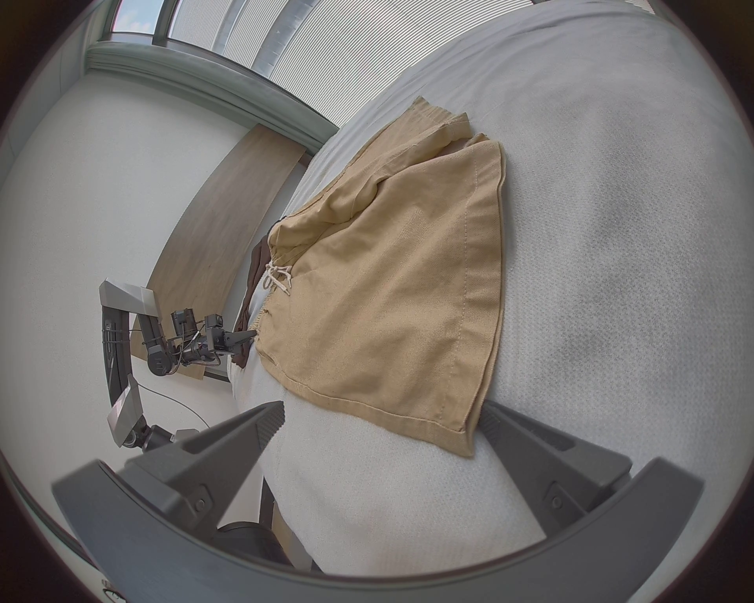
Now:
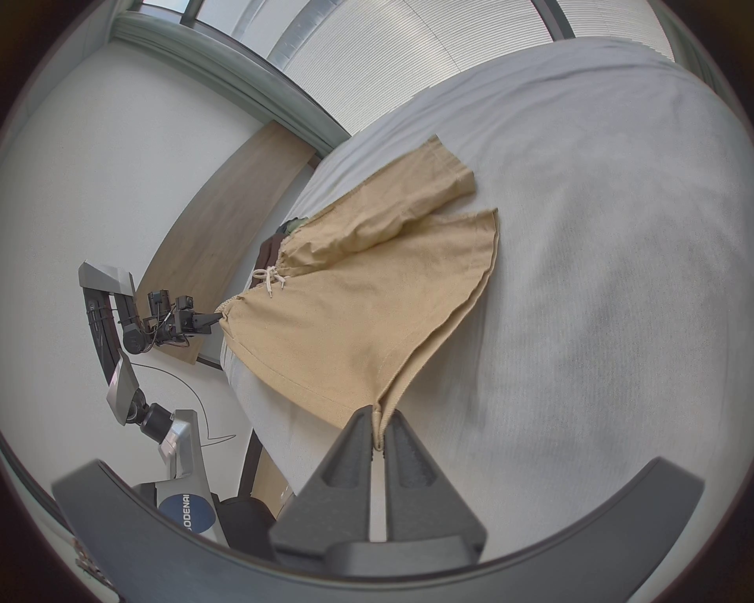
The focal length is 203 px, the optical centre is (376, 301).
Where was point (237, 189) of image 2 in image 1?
[228, 196]
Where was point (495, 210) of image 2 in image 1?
[507, 147]
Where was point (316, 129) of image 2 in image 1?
[303, 126]
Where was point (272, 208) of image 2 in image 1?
[266, 211]
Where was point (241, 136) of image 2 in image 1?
[228, 144]
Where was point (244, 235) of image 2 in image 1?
[240, 242]
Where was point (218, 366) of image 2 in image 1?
[225, 379]
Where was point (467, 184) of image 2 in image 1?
[460, 127]
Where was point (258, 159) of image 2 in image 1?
[247, 164]
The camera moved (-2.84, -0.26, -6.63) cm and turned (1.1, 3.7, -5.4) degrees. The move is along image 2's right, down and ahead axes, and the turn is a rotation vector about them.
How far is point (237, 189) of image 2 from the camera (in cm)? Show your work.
Match in image 1: (228, 196)
Lens distortion: too large to triangulate
Depth: about 89.1 cm
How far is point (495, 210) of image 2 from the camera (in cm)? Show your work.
Match in image 1: (507, 147)
Lens distortion: too large to triangulate
Depth: about 17.7 cm
